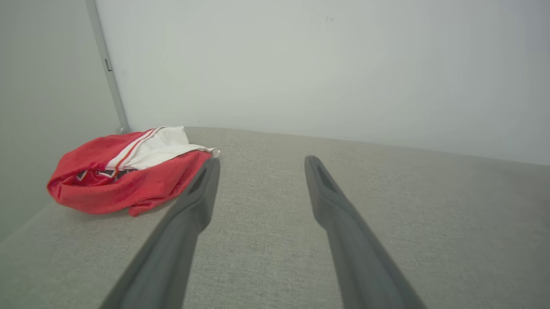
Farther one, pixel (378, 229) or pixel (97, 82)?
pixel (97, 82)
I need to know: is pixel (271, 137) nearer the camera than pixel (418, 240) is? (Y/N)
N.
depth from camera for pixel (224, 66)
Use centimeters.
62
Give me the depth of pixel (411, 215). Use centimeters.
28
